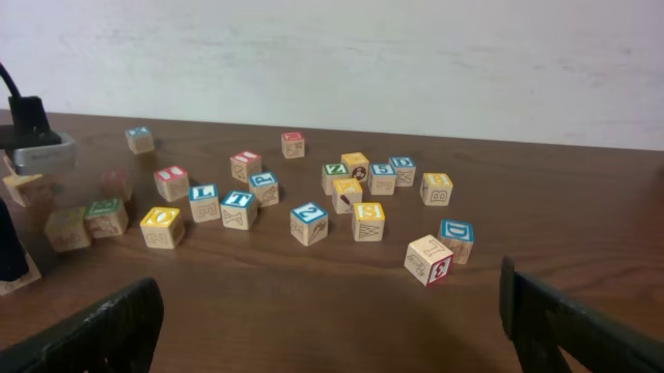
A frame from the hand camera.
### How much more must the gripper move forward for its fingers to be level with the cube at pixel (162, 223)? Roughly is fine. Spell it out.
two hundred nine millimetres

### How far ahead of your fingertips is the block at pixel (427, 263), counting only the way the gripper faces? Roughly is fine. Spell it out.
one hundred sixty-eight millimetres

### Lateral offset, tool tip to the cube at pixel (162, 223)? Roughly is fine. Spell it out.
left by one hundred sixty-four millimetres

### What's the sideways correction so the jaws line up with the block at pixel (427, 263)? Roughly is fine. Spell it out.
right by eighty-six millimetres

